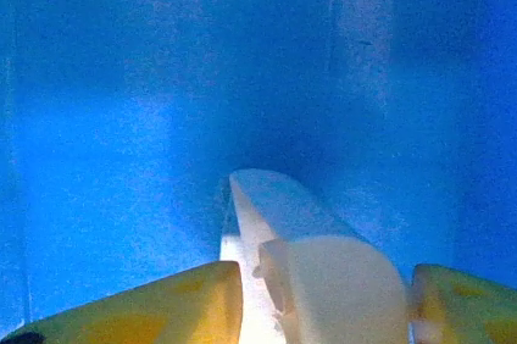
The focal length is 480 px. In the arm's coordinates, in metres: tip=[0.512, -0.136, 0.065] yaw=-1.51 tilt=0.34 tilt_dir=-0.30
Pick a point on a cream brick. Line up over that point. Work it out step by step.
Cream brick: pixel (320, 310)
Spot straight below the gripper: (325, 288)
Offset right in the image: about -0.003 m
Offset up in the image: about 0.004 m
Image right, in the arm's axes = (cos(yaw), sin(yaw)) = (cos(-1.51), sin(-1.51)) = (0.061, -0.998)
Image up, in the arm's axes = (-sin(yaw), cos(yaw)) = (0.998, 0.061)
Move = offset right * image right + offset up * image up = -0.003 * (0.061, -0.998) + 0.004 * (0.998, 0.061) = (0.004, 0.003) m
New position = tip + move = (0.512, -0.136) + (0.004, 0.003) = (0.516, -0.133) m
Length of the move = sqrt(0.004^2 + 0.003^2) = 0.005 m
Already lined up (within 0.02 m)? 0.005 < 0.02, so yes
